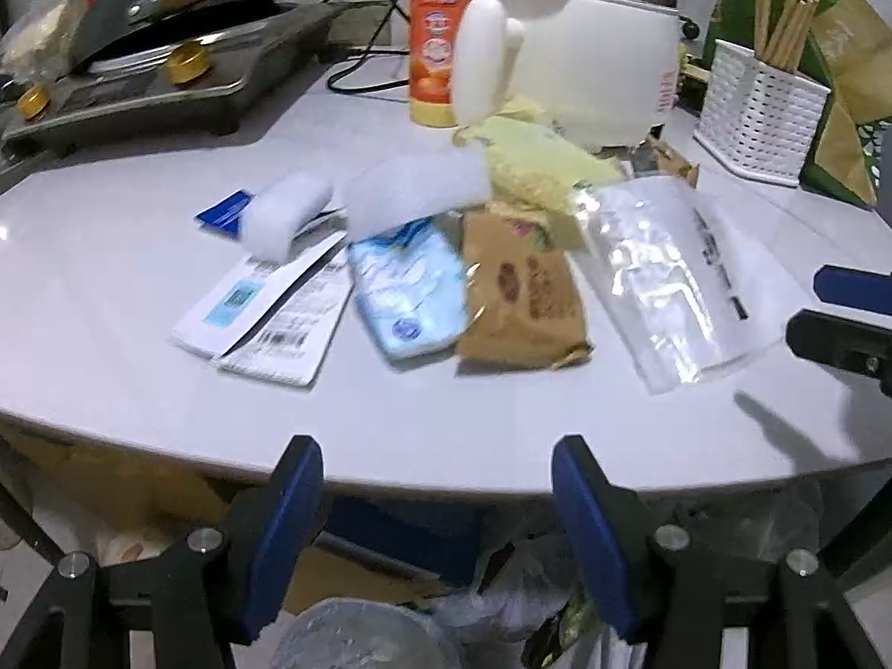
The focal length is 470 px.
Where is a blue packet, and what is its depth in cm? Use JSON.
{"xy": [411, 290], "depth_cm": 20.6}
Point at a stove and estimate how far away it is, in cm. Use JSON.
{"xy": [172, 75], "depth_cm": 30.7}
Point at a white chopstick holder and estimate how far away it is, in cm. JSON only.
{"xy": [762, 121], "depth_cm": 32.0}
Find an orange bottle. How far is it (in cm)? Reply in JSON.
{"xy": [442, 5], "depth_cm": 30.9}
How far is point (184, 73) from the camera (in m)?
0.307
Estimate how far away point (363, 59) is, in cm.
55.7
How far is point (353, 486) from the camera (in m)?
0.164
